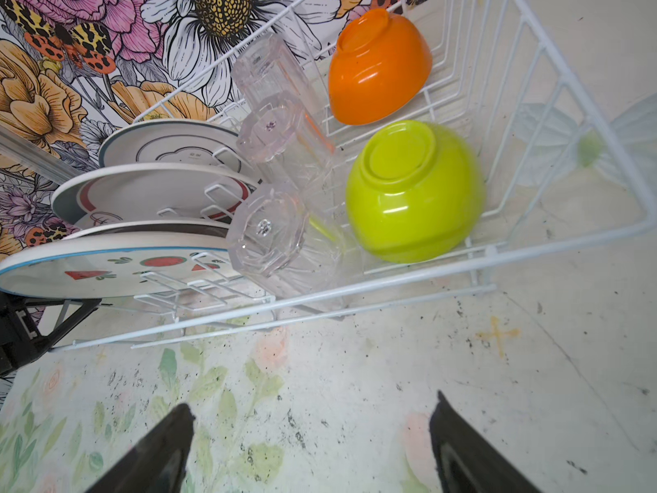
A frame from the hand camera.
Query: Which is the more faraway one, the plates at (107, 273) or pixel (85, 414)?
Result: pixel (85, 414)
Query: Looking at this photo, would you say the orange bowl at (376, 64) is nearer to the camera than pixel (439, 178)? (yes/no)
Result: no
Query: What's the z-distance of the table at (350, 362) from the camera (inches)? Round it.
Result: ~9 in
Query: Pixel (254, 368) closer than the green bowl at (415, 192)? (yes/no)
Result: no
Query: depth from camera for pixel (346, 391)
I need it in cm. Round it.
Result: ~23 cm
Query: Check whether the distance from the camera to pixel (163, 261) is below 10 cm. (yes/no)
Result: no
